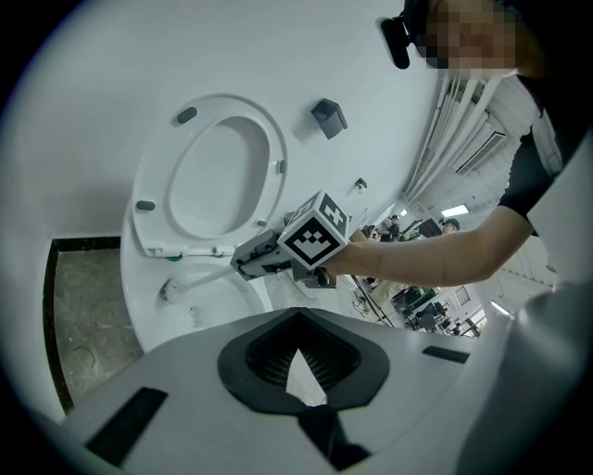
Q1. When you look at this photo, can you tell me which of the two, the spot at (x=318, y=147) or the spot at (x=272, y=259), is positioned farther away from the camera that took it?
A: the spot at (x=318, y=147)
B: the spot at (x=272, y=259)
A1. A: the spot at (x=318, y=147)

Q2. checking depth order, the spot at (x=258, y=227) or the spot at (x=356, y=301) nearer the camera?
A: the spot at (x=356, y=301)
B: the spot at (x=258, y=227)
A2. B: the spot at (x=258, y=227)

Q3. Estimate depth: the spot at (x=351, y=312).
A: 163 centimetres
B: 88 centimetres
A3. A: 163 centimetres

